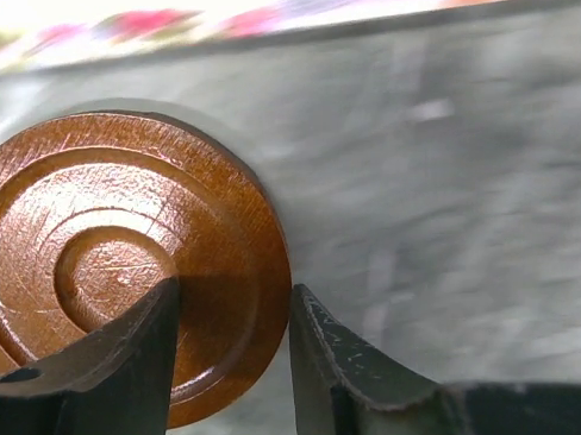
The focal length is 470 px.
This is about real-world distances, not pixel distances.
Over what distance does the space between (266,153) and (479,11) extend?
72 mm

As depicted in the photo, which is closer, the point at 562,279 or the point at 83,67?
the point at 83,67

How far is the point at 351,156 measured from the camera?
0.477 feet

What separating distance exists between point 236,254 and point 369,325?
5.4cm

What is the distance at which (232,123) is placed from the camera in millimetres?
141

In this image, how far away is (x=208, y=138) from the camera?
139mm

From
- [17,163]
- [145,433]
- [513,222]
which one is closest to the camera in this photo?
[145,433]

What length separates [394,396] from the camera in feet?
0.217

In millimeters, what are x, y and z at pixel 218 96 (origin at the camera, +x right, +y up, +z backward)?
(-21, 36, -138)

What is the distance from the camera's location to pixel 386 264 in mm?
156

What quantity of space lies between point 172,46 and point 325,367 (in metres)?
0.100

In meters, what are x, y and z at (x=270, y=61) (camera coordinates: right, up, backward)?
(-0.006, 0.045, -0.136)

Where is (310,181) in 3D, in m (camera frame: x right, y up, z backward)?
(0.006, 0.011, -0.147)

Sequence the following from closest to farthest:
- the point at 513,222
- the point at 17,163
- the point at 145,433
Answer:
1. the point at 145,433
2. the point at 17,163
3. the point at 513,222

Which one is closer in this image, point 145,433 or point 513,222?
point 145,433

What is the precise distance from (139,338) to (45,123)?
2.96 inches

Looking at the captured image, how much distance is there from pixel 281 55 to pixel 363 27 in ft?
0.079

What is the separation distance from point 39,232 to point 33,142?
0.091ft

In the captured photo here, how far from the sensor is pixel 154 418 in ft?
0.336

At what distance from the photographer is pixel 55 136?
13.1 cm

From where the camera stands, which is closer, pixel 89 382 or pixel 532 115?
pixel 89 382

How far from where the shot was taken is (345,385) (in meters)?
0.071

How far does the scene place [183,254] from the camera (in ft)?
0.467
